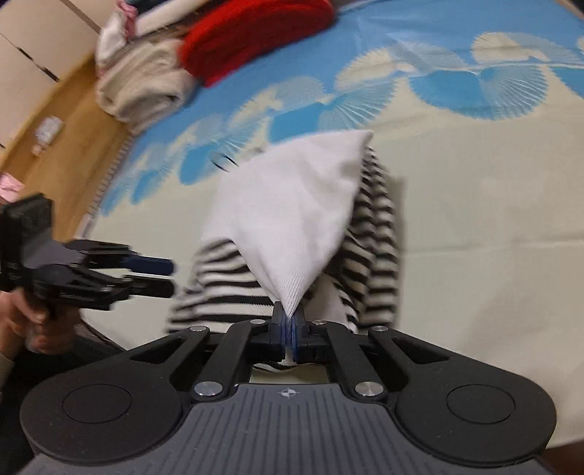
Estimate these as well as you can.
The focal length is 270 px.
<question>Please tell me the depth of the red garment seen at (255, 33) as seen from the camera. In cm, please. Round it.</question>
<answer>76</answer>
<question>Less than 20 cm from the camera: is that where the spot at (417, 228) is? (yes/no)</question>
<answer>no</answer>
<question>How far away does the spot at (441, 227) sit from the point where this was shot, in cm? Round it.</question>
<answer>27</answer>
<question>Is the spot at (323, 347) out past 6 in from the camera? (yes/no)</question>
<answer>no</answer>
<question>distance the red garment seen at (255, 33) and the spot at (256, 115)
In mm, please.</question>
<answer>469</answer>
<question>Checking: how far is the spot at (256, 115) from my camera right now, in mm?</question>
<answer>615</answer>
